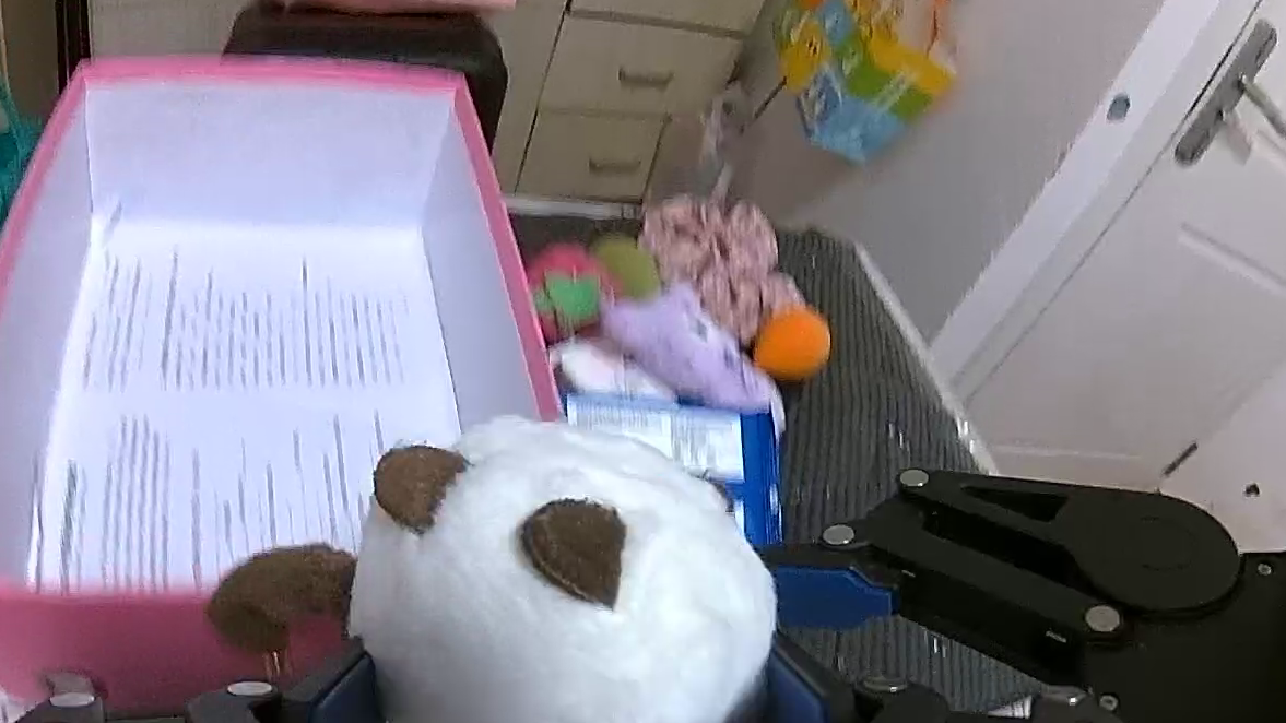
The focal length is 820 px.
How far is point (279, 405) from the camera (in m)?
0.37
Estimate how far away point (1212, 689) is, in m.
0.11
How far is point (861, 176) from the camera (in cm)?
105.1
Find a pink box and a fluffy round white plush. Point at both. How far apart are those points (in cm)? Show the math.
Pink box: pixel (38, 592), depth ≈ 18.4 cm
Fluffy round white plush: pixel (562, 625), depth ≈ 11.6 cm
Gap in the image plane ≈ 14.0 cm
Depth gap = 18.4 − 11.6 = 6.8 cm
Straight-line distance = √(gap in the image plane² + depth gap²) = √(14.0² + 6.8²) = 15.6 cm
